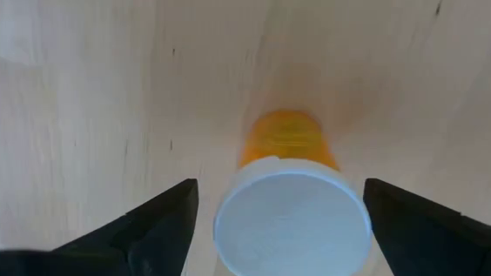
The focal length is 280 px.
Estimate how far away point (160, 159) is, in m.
0.15
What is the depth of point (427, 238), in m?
0.07
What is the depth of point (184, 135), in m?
0.14
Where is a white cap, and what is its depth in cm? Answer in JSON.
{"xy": [292, 228], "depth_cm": 7.8}
